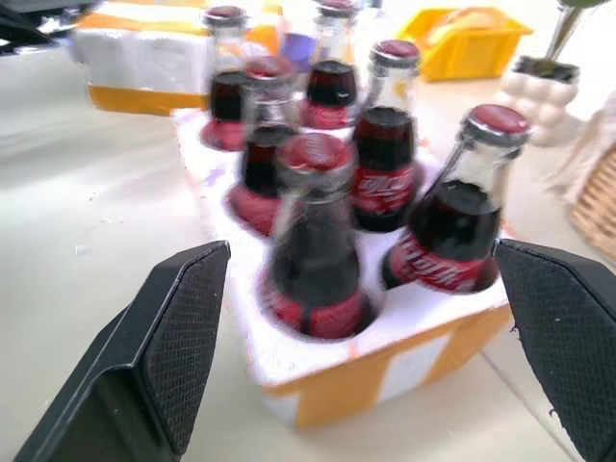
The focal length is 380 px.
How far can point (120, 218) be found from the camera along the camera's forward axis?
1.229ft

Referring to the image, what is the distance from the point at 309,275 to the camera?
0.163 meters

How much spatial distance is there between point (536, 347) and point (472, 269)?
0.382ft

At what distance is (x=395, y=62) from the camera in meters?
0.207

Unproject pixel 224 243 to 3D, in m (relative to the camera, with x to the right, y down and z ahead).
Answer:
(-0.021, 0.003, 0.102)

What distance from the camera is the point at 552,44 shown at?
0.434 m

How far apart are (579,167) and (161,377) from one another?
17.84 inches

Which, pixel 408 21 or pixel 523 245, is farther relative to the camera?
pixel 408 21

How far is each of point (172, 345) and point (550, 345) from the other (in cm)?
7.4

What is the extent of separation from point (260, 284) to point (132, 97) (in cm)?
40.1

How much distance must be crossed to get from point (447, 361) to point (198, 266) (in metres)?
0.197

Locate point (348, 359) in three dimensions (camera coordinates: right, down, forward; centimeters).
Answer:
(2.0, 5.7, 16.7)

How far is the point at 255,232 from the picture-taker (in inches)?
9.10

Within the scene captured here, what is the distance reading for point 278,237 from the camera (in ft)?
0.549

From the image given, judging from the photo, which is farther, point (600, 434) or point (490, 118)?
point (490, 118)

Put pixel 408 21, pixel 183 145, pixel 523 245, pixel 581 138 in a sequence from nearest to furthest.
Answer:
pixel 523 245, pixel 183 145, pixel 581 138, pixel 408 21

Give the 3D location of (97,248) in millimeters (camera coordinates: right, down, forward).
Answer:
(-190, 17, 346)

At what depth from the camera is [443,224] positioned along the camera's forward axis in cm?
18.6

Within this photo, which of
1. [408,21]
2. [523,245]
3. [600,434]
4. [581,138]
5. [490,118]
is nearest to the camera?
[600,434]

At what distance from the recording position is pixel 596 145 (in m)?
0.360

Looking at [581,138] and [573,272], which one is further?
[581,138]

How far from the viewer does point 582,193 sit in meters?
0.346

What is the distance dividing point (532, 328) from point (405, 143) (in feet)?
0.546
